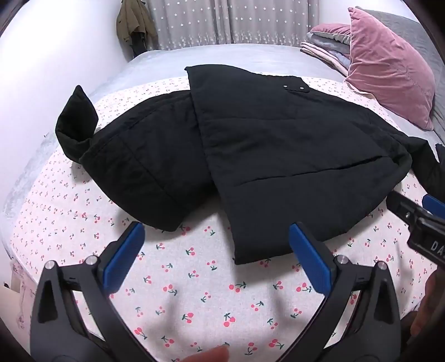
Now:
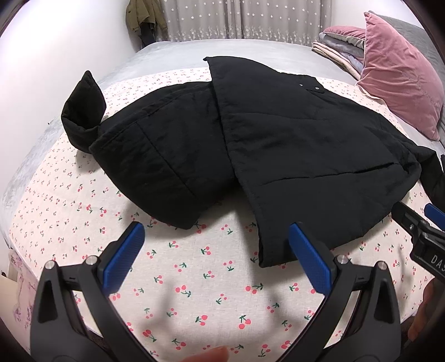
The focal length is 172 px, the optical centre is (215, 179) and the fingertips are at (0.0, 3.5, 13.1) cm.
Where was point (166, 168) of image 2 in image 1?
[146, 175]
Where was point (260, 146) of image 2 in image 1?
[237, 149]
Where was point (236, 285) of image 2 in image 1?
[219, 283]
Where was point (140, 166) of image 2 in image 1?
[123, 174]
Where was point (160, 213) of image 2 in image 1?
[145, 217]
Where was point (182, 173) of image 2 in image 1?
[160, 179]
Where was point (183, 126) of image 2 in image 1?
[161, 136]
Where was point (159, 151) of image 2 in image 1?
[139, 159]
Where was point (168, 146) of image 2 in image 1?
[147, 154]
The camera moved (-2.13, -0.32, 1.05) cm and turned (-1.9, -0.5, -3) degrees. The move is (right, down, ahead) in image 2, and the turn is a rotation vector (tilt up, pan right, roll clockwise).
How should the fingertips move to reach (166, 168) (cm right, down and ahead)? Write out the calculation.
Same point in image 1: (146, 175)
Lens distortion: too large to triangulate
Estimated depth ≈ 14.4 cm
Right of the camera ≈ -4.3 cm
Down from the camera ≈ -0.9 cm
From the fingertips = (right, down, depth) - fingertips = (-4.3, -0.9, 14.4) - (0.0, 3.5, 13.1) = (-4.3, -4.4, 1.3) cm
Would closing now pinch that exact spot? no
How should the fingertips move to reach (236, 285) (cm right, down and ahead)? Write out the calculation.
Same point in image 1: (219, 283)
Lens distortion: too large to triangulate
Estimated depth ≈ 15.3 cm
Right of the camera ≈ 2.1 cm
Down from the camera ≈ 10.9 cm
From the fingertips = (right, down, depth) - fingertips = (2.1, 10.9, 15.3) - (0.0, 3.5, 13.1) = (2.1, 7.4, 2.2) cm
Would closing now pinch that exact spot? no
